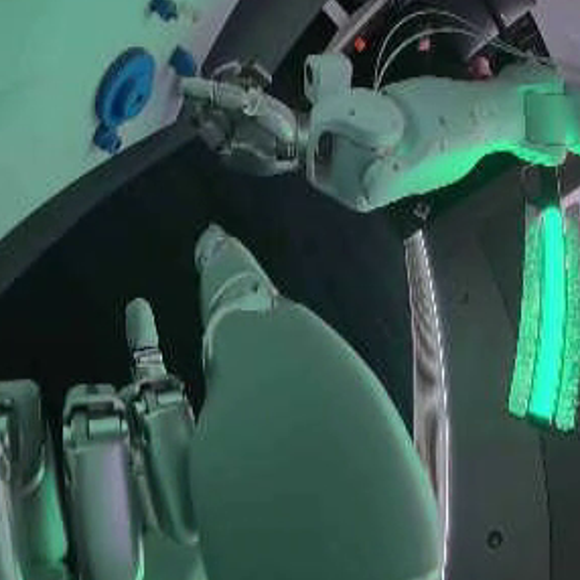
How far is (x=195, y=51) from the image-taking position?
0.869 feet

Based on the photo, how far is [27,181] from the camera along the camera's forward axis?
0.454ft

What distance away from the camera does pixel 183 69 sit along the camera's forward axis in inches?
9.37

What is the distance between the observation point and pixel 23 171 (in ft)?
0.421

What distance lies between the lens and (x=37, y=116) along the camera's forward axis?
0.116m

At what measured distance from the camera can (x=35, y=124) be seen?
4.65 inches

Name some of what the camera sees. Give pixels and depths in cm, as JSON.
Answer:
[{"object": "gear", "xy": [126, 82], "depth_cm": 17.4}]

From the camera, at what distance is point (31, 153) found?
128 mm

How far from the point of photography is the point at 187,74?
242 mm
